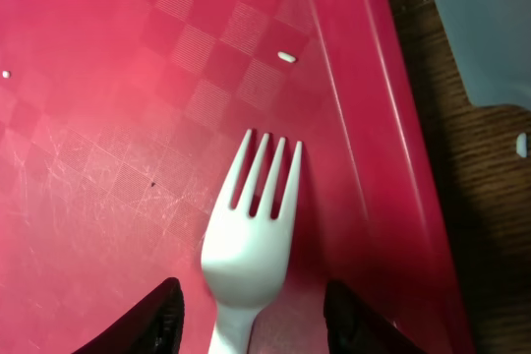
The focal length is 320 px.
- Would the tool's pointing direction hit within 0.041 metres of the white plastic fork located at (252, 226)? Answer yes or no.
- yes
